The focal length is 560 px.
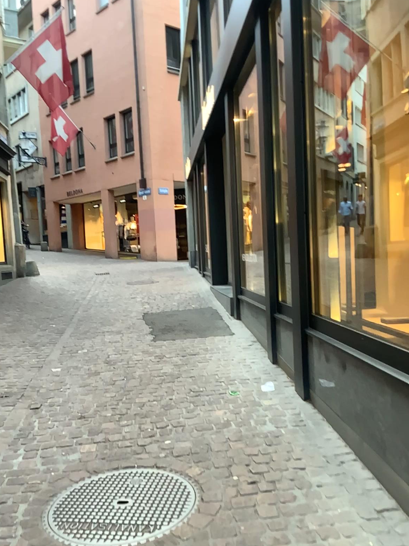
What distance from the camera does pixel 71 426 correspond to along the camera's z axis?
141 inches

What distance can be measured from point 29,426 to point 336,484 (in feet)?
6.67

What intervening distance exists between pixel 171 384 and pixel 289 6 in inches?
111

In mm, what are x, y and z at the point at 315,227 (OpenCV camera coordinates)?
(748, -308, 3769)

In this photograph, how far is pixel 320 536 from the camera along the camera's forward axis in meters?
2.18

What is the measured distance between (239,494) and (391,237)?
212cm

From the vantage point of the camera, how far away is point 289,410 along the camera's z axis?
3.65 m

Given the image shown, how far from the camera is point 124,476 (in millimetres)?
2830

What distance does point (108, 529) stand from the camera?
7.68ft

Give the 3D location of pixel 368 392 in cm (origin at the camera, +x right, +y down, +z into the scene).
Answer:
(80, 58, 272)

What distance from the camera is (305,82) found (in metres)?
3.74

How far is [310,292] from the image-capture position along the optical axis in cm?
377

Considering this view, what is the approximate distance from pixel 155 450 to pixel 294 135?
2.22 metres

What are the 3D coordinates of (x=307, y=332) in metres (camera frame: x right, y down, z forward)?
(0.69, 0.39, 3.71)

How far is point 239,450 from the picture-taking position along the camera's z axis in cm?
305

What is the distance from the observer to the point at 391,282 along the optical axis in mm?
3849
